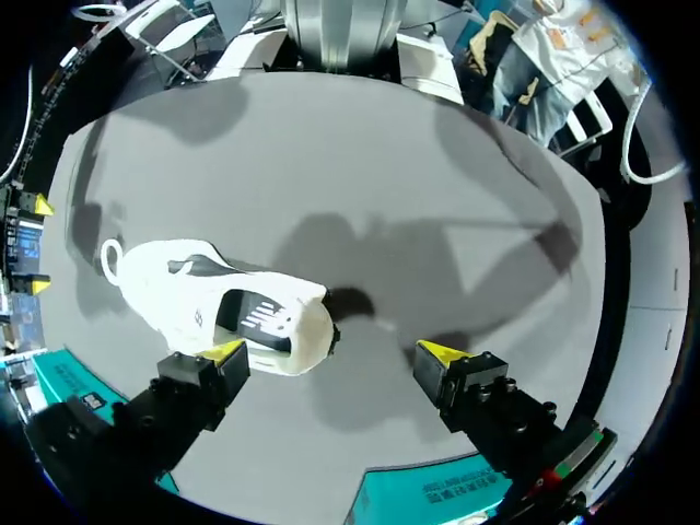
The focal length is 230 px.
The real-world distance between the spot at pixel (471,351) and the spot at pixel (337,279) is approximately 21.6 cm.
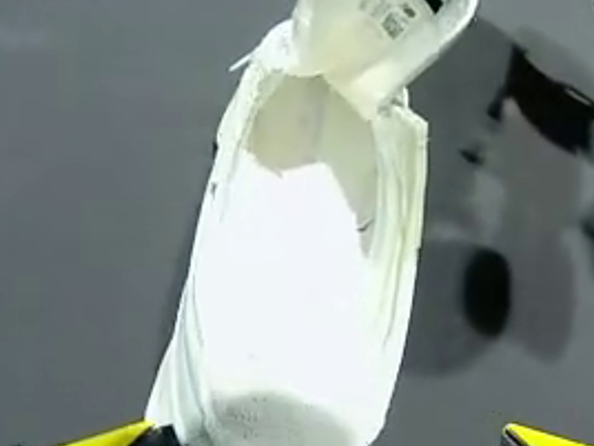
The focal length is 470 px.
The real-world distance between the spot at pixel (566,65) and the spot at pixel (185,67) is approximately 43.8 cm.
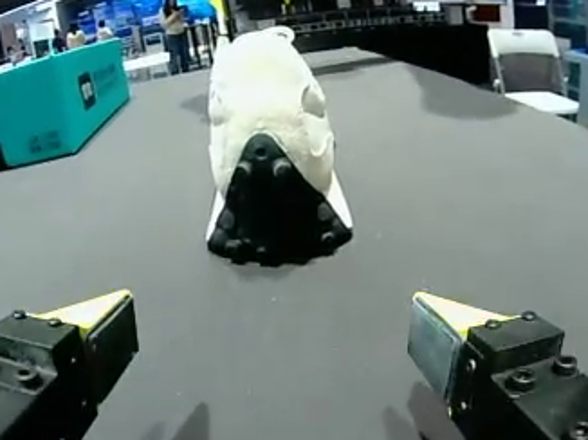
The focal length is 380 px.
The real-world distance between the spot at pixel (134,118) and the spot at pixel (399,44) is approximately 224.8 cm.
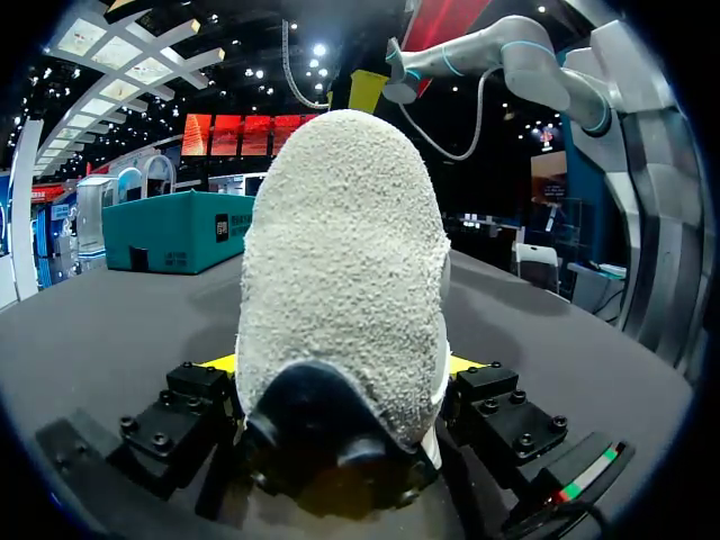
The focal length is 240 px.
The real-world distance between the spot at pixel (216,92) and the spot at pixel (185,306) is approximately 605.6 cm.
